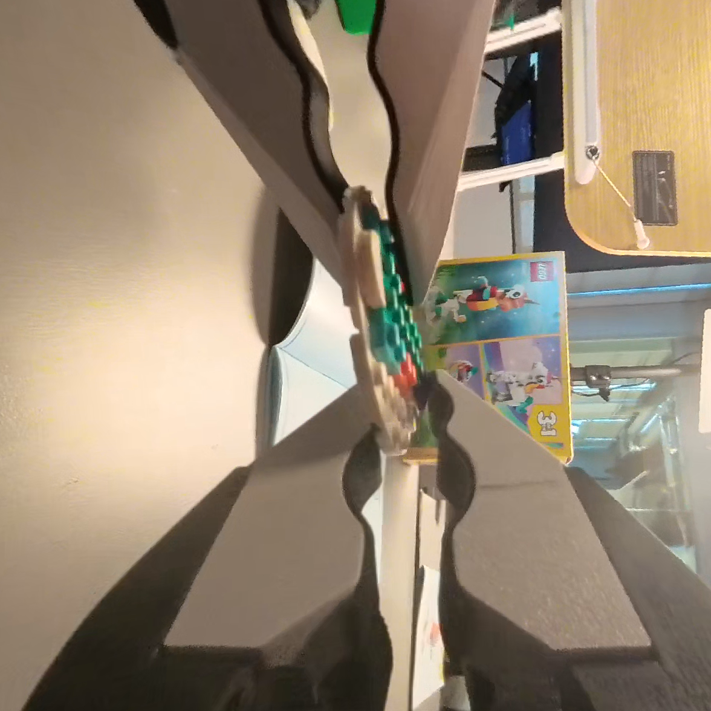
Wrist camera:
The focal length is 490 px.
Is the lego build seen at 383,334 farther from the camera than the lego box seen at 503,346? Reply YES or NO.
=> NO
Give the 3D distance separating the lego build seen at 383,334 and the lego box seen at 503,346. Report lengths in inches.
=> 13.7 inches
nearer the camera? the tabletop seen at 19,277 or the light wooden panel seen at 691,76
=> The tabletop
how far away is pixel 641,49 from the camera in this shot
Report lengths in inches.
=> 18.3 inches
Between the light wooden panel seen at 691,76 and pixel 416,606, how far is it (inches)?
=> 22.2 inches
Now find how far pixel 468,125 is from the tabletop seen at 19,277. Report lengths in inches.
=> 4.0 inches
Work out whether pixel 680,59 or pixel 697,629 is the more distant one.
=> Pixel 680,59
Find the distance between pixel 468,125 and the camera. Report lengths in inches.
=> 4.1 inches
